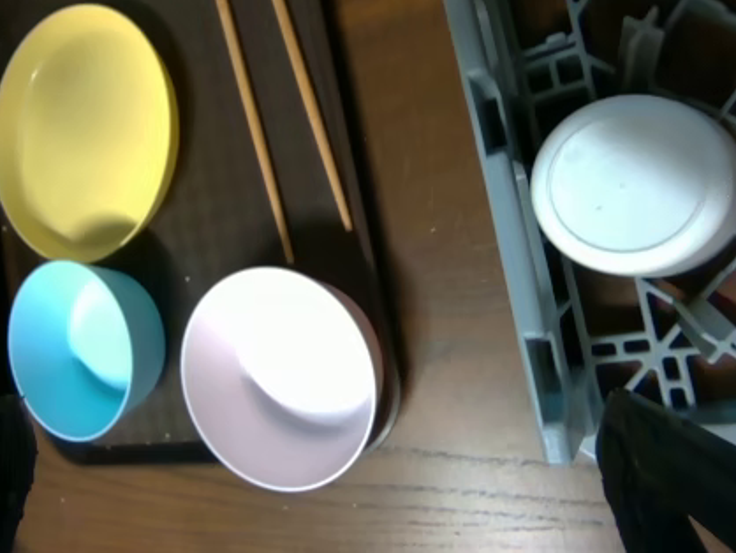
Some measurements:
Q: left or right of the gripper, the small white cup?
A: Confirmed: right.
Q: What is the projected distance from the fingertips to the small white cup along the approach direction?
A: Looks like 0.103 meters.
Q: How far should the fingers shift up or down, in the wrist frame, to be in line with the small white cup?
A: Estimate: 0.009 meters up.
